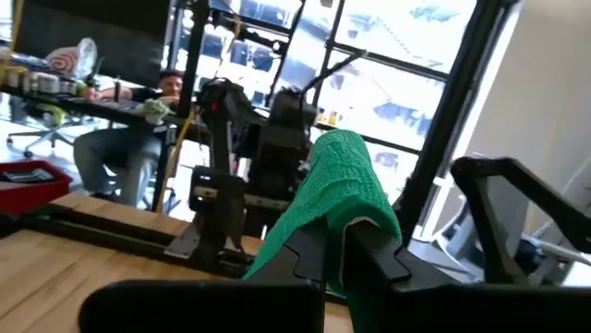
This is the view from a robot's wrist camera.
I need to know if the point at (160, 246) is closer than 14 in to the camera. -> no
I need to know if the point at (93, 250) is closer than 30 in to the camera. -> yes
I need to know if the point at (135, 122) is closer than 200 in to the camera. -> yes
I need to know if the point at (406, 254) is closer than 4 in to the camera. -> yes
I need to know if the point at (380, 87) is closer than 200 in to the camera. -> yes
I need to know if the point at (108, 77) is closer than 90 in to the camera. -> no
